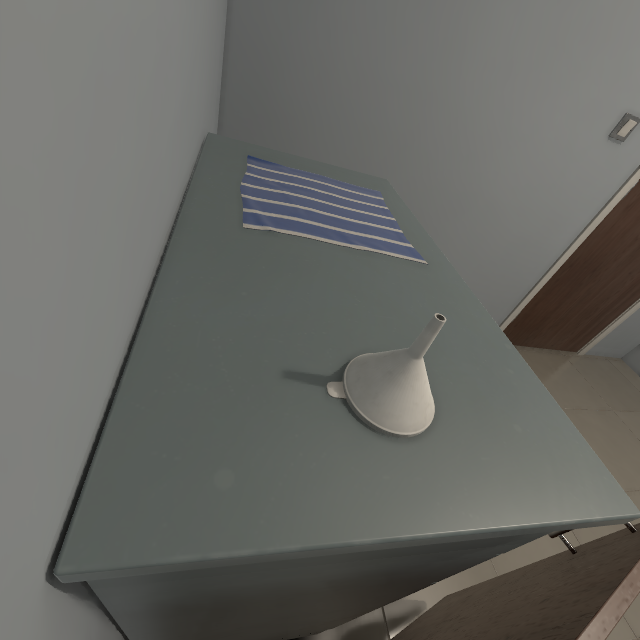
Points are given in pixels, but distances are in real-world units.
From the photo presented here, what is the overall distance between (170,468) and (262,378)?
0.098 m

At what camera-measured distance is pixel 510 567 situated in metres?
1.173

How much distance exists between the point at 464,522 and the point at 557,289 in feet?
7.005

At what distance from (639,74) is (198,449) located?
1.856 meters

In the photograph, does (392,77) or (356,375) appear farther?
(392,77)

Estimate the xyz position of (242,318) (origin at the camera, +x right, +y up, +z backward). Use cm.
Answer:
(-7.9, 0.2, -33.7)

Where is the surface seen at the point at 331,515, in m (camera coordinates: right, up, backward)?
(0.008, -0.132, -0.223)

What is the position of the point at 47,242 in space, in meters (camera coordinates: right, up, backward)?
(-0.111, 0.032, -0.135)

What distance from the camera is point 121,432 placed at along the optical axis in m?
0.224

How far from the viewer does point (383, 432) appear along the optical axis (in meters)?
0.281

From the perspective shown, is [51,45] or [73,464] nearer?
[51,45]

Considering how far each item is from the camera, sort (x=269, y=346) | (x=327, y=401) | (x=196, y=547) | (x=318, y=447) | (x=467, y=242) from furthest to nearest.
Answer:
(x=467, y=242) > (x=269, y=346) > (x=327, y=401) > (x=318, y=447) > (x=196, y=547)

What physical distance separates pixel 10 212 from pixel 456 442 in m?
0.328

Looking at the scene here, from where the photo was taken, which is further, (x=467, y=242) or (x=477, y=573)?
(x=467, y=242)

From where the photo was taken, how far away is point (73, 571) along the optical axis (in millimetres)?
169

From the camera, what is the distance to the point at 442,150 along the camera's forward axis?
1285 mm

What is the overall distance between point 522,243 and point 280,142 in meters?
1.270

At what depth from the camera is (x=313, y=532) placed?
213 millimetres

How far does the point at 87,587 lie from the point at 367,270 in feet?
1.420

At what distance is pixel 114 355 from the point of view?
0.804 ft

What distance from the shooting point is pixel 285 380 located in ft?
0.967

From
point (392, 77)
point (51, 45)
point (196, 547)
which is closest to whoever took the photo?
point (51, 45)

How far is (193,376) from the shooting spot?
27.1cm
